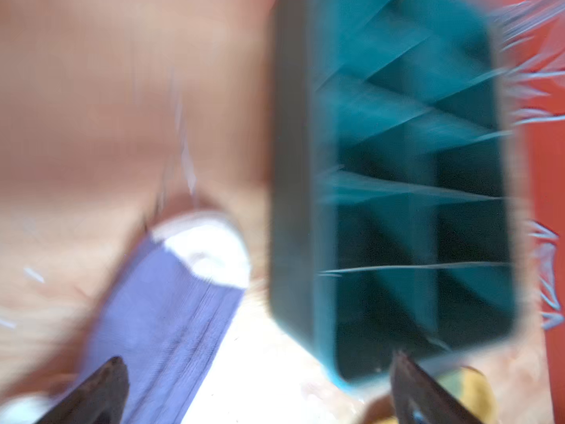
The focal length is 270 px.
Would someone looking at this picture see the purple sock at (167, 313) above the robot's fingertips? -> yes
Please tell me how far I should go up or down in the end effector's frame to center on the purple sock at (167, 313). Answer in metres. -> down 0.055 metres
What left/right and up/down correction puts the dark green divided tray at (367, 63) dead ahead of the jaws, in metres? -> right 0.105 metres, up 0.098 metres
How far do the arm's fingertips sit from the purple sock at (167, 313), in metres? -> around 0.116 metres
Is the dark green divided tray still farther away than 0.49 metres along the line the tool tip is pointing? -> no
